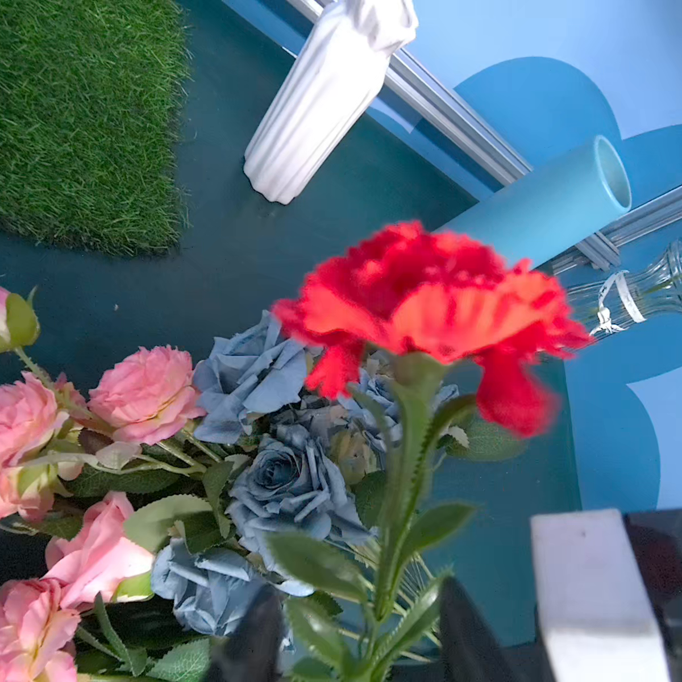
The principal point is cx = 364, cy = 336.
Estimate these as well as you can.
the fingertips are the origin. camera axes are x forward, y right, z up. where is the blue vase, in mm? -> (244, 180, 189)
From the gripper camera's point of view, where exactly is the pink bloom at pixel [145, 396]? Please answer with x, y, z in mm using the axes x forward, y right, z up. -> (214, -120, -14)
